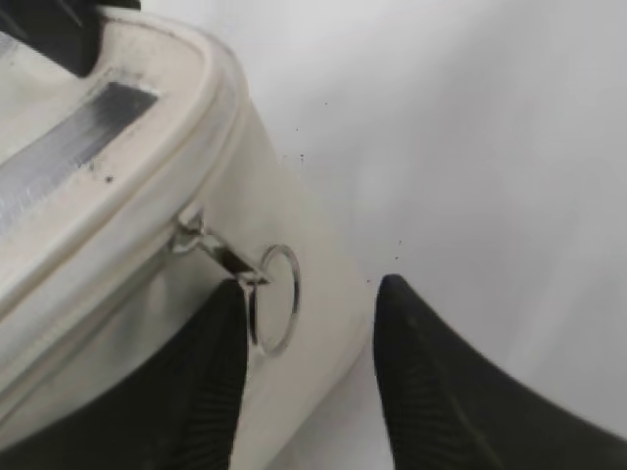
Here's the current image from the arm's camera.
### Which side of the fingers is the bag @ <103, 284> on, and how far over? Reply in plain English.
The lateral offset of the bag @ <103, 284> from the gripper fingertips is 3.9 centimeters left.

